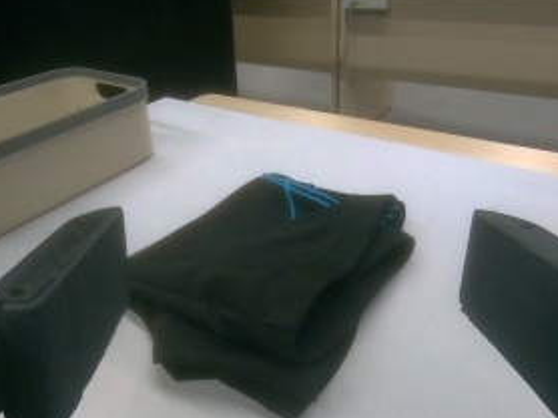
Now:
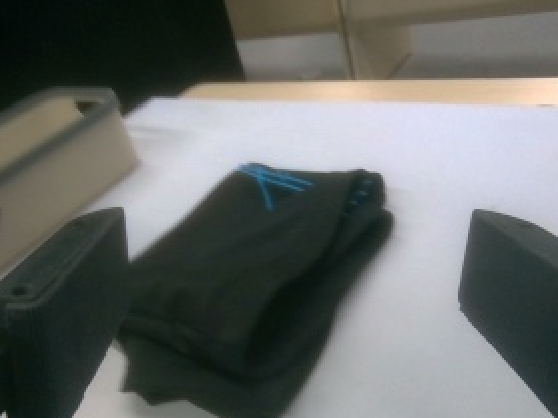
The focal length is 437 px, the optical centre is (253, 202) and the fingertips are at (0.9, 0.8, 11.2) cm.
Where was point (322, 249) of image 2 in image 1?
[356, 259]
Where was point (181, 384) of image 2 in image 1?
[217, 362]
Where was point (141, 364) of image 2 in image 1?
[171, 340]
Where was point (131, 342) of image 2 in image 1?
[160, 319]
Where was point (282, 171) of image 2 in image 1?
[309, 186]
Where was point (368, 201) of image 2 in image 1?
[392, 225]
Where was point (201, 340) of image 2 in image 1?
[244, 323]
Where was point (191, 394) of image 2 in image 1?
[226, 373]
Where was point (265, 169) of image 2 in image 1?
[293, 181]
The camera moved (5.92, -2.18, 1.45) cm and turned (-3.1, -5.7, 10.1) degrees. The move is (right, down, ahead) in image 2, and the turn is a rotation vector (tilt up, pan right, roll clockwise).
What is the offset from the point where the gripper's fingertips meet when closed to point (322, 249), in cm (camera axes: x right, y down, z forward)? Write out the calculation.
Same point in image 1: (356, 259)
Lens distortion: small
Corrected for the turn = (356, 259) rotated by (3.1, 5.7, -10.1) degrees = (409, 213)
Disparity in x = 409 - 322 = 87 px
Pixels from centre = 409 - 253 = 156 px
Depth = (focal length * move right - pixels from centre * move ahead) / disparity = (437 * 5.92 - 156 * 1.45) / 87 = (2587.04 - 226.2) / 87 = 2360.84 / 87 = 27.1 cm
Right of the camera = (x - centre x) * depth / focal length = (322 - 253) * 27.1 / 437 = 4.3 cm
Down from the camera = (y - centre y) * depth / focal length = (249 - 202) * 27.1 / 437 = 2.9 cm
From the fingertips = (right, down, depth) - fingertips = (4.3, 2.9, 27.1) - (0.9, 0.8, 11.2) = (3.4, 2.1, 15.9) cm
Would the fingertips close on that exact spot? no
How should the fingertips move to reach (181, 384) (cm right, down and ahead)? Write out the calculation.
Same point in image 1: (217, 362)
Lens distortion: small
Corrected for the turn = (217, 362) rotated by (3.1, 5.7, -10.1) degrees = (287, 336)
Disparity in x = 287 - 181 = 106 px
Pixels from centre = 287 - 253 = 34 px
Depth = (focal length * move right - pixels from centre * move ahead) / disparity = (437 * 5.92 - 34 * 1.45) / 106 = (2587.04 - 49.3) / 106 = 2537.74 / 106 = 23.9 cm
Right of the camera = (x - centre x) * depth / focal length = (181 - 253) * 23.9 / 437 = -3.9 cm
Down from the camera = (y - centre y) * depth / focal length = (384 - 202) * 23.9 / 437 = 10.0 cm
From the fingertips = (right, down, depth) - fingertips = (-3.9, 10.0, 23.9) - (0.9, 0.8, 11.2) = (-4.8, 9.2, 12.7) cm
Would the fingertips close on that exact spot? no
